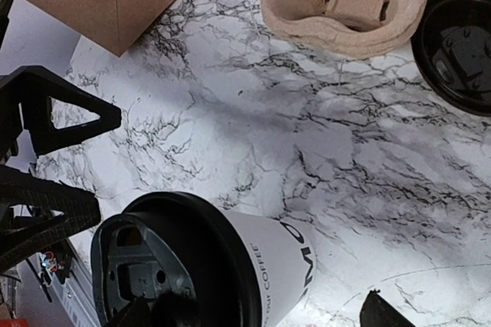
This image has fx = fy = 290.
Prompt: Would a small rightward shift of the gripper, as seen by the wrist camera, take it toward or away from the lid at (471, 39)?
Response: Toward.

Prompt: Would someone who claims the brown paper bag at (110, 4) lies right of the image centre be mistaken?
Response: Yes.

